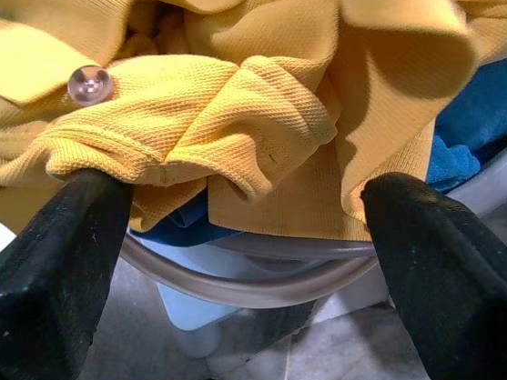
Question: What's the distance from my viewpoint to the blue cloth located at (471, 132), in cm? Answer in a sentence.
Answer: The estimated depth of the blue cloth located at (471, 132) from the camera is 14.6 cm.

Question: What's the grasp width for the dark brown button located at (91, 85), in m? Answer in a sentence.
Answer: The breadth of the dark brown button located at (91, 85) is about 0.011 m.

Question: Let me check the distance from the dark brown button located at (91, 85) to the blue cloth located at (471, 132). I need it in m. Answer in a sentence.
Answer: The Euclidean distance from the dark brown button located at (91, 85) to the blue cloth located at (471, 132) measures 0.145 m.

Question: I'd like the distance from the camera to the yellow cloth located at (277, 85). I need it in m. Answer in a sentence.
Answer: The yellow cloth located at (277, 85) appears at a camera distance of 0.090 m.

